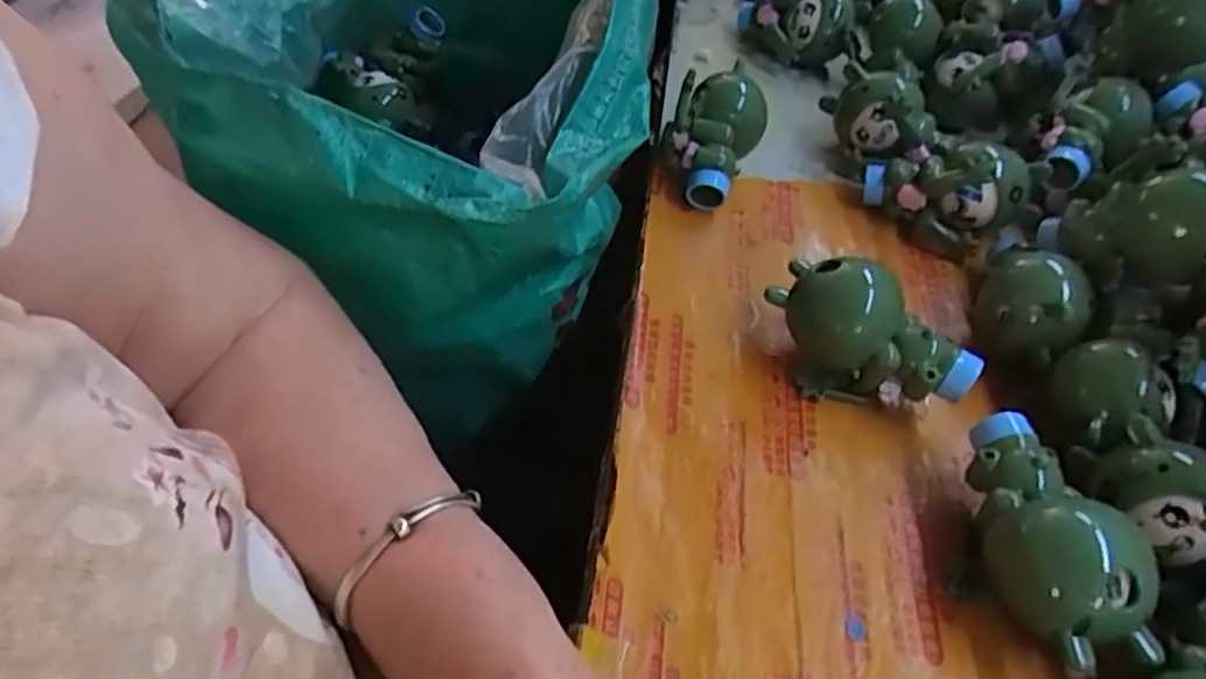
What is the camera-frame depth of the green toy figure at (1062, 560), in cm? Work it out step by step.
Opposite edges: (967, 468), (1164, 663)
Actual size across the line of sight: about 11.6 cm
Size in the image = sqrt((1164 - 967)^2 + (663 - 468)^2) = 277 px
Focal length: about 760 px
Depth = focal length * actual size / size in the image = 760 * 11.6 / 277 = 31.8 cm
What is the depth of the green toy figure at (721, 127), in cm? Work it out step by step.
Opposite edges: (742, 63), (686, 202)
Actual size across the line of sight: about 9.7 cm
Size in the image = sqrt((742 - 686)^2 + (202 - 63)^2) = 150 px
Depth = focal length * actual size / size in the image = 760 * 9.7 / 150 = 49.1 cm
